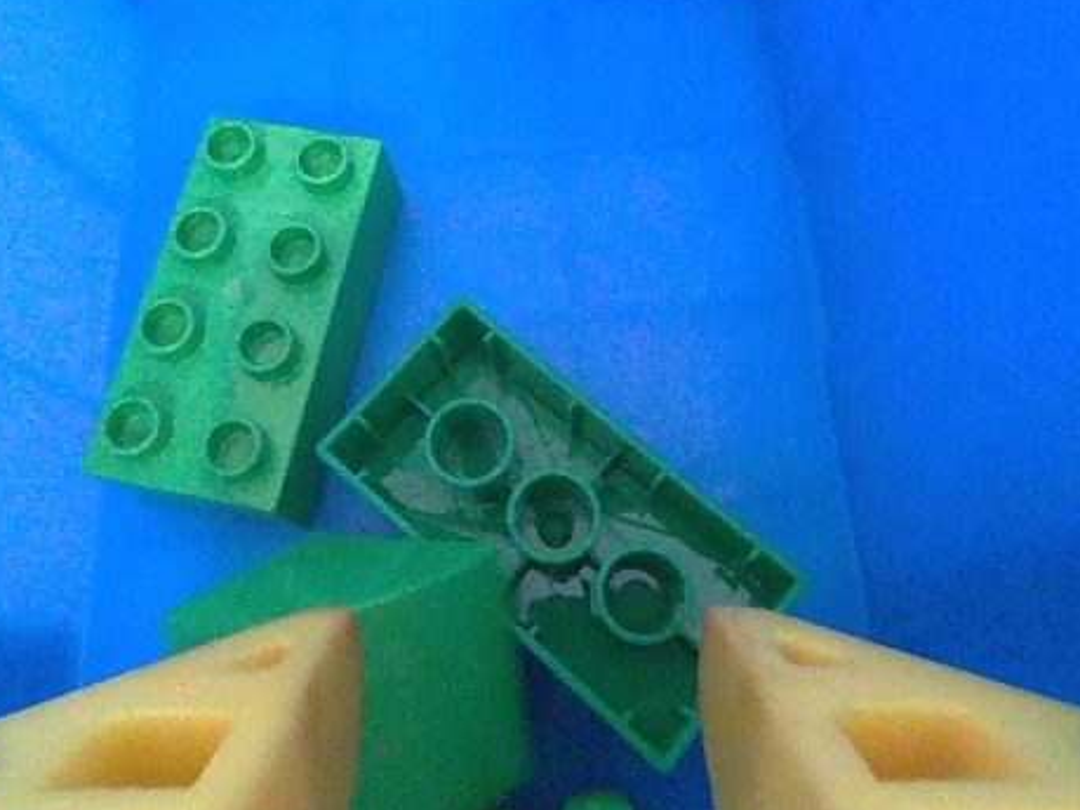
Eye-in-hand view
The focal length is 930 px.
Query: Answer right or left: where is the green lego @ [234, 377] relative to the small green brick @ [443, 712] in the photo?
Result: Left.
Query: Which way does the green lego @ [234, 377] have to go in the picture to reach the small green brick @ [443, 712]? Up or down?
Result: Down.
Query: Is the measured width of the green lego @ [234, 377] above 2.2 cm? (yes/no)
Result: Yes.
